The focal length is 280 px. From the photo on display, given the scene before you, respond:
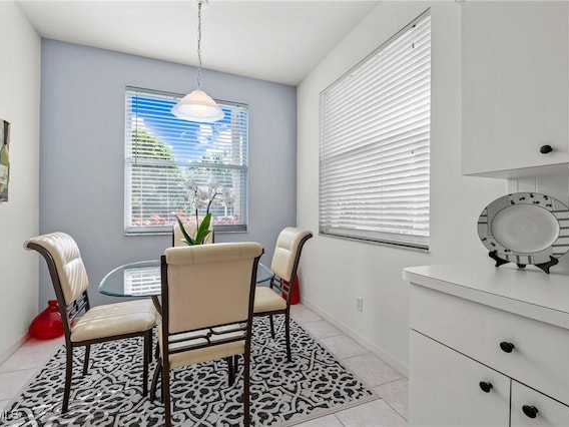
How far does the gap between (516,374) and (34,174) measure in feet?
11.8

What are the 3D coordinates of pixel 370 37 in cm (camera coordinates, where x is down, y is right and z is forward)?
(-150, 72, 242)

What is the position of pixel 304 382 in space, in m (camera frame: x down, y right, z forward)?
(1.12, 0.13, 1.86)

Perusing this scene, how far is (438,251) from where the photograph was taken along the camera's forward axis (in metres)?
1.81

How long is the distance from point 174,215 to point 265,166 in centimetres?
127

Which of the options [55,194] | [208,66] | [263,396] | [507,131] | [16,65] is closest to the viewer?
[507,131]

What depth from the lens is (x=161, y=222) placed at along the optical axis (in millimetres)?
3145

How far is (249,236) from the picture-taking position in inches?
139

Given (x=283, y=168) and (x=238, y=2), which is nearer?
(x=238, y=2)

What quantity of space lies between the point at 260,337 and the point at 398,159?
1894mm

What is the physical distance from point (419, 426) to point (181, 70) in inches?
145

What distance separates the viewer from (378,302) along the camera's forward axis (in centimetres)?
227

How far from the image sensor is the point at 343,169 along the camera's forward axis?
2.82 metres

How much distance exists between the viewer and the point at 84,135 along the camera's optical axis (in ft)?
9.16

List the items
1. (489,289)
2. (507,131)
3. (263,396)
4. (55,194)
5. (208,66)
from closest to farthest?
(489,289) → (507,131) → (263,396) → (55,194) → (208,66)

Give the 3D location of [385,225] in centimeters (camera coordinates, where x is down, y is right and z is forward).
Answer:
(9, 79, 227)

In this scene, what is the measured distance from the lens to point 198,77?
319 centimetres

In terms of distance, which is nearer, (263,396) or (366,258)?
(263,396)

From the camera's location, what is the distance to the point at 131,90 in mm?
3003

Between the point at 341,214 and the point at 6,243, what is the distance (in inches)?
113

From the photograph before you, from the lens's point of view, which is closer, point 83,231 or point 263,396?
point 263,396

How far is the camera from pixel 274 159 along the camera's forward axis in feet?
12.0

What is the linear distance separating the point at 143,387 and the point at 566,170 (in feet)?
7.90
